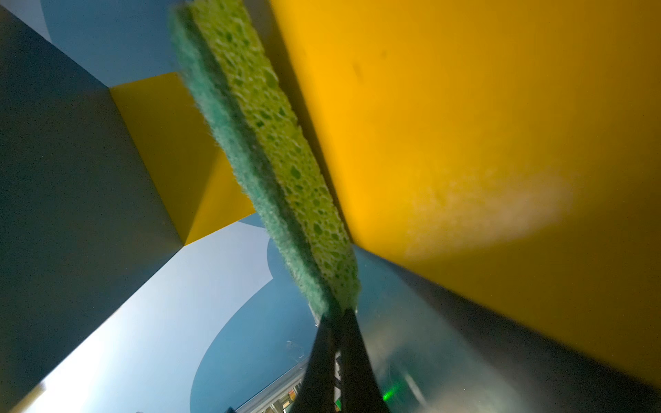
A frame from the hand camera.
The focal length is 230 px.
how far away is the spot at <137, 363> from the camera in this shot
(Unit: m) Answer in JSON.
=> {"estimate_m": 0.496}
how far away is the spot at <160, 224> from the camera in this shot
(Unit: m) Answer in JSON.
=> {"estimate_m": 0.260}
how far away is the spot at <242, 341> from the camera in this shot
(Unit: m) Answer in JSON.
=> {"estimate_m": 0.606}
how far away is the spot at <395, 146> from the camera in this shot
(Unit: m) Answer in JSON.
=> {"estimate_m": 0.045}
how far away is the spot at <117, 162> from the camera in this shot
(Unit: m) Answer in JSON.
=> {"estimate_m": 0.221}
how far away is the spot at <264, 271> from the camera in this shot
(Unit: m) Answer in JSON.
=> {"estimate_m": 0.579}
